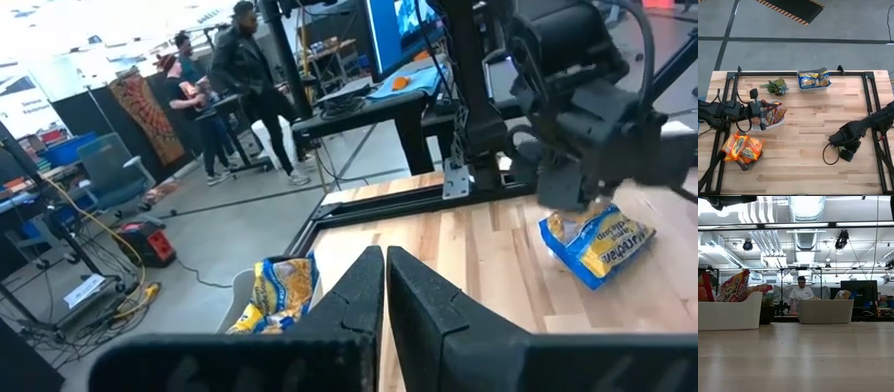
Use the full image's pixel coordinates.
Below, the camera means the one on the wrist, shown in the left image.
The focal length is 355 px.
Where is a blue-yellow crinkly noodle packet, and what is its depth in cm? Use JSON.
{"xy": [599, 242], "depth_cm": 41.1}
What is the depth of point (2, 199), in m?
2.334
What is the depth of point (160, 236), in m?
2.999
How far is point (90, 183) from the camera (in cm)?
344.0
